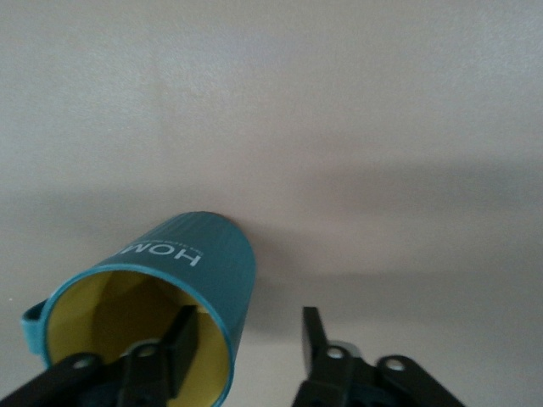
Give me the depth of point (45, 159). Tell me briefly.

Roughly 0.224 m from the viewpoint.

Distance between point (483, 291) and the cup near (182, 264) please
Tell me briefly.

The distance is about 0.195 m.

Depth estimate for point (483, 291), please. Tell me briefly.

0.214 m.

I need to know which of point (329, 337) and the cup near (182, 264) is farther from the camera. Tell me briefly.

Point (329, 337) is more distant.

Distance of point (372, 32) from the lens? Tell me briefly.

I'd estimate 0.187 m.

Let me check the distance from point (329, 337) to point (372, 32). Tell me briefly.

0.200 m

